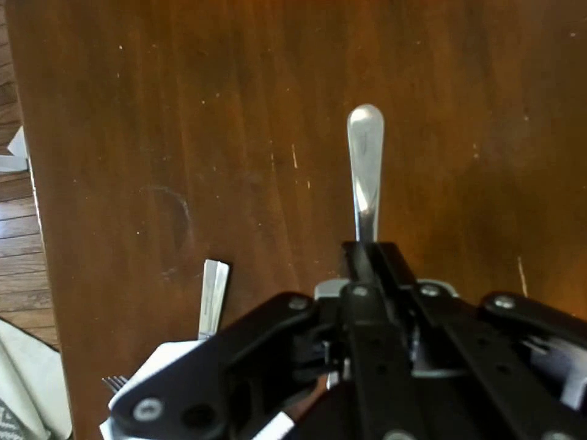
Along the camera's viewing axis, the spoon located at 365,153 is 17.1 cm out.
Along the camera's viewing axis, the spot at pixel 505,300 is 12.1 cm out.
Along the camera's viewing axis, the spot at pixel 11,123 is 134.4 cm out.
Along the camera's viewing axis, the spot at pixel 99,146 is 34.2 cm out.
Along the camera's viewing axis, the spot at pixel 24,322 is 137.1 cm out.
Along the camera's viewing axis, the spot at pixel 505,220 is 26.3 cm out.
